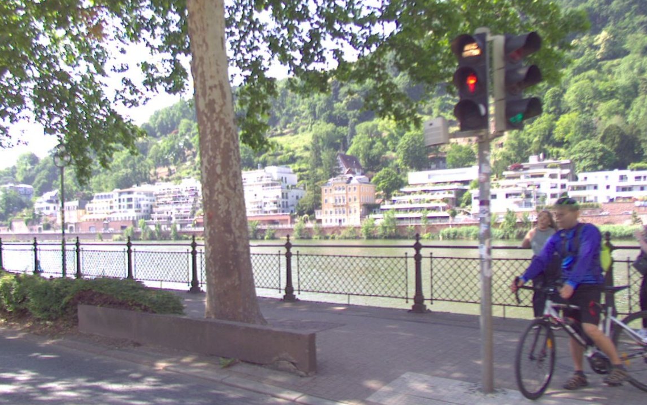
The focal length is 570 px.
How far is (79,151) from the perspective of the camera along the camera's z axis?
1891 centimetres

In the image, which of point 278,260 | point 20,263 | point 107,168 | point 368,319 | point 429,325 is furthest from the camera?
point 107,168

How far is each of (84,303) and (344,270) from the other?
15.2 feet

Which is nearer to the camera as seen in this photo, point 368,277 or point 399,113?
point 368,277

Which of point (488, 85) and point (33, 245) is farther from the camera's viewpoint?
point (33, 245)

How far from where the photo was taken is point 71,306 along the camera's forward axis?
8.69m

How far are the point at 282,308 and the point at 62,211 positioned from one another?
322 inches

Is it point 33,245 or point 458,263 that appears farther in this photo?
point 33,245

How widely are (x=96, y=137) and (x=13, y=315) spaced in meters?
8.44

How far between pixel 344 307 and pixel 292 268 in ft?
4.14

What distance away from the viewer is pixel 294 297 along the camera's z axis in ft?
36.6

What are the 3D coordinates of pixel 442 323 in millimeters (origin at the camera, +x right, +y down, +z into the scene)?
(1803, 1813, 8913)

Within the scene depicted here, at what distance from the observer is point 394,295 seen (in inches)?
390

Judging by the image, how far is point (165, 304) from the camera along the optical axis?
7.49m

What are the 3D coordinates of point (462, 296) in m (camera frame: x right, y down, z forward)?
(2.19, 1.47, 9.31)

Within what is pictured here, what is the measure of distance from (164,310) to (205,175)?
1984mm

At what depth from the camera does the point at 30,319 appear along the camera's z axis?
9.48m

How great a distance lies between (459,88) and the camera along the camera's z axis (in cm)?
520

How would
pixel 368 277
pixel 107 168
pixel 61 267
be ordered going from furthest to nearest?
pixel 107 168 → pixel 61 267 → pixel 368 277

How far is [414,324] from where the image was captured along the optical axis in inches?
347

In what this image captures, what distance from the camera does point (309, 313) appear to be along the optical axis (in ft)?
33.4

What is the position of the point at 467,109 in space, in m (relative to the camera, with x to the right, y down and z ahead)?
(1.26, -0.79, 5.27)

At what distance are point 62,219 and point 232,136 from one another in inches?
373
